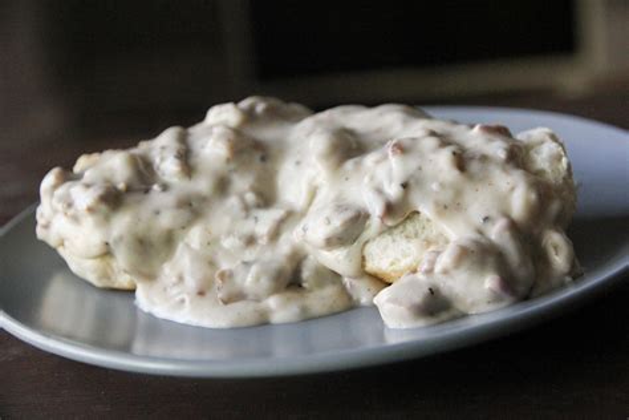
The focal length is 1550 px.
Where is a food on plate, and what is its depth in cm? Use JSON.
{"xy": [320, 217], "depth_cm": 47.0}
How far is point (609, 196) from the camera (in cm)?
51.7
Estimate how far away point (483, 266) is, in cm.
44.5
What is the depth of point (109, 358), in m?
0.440
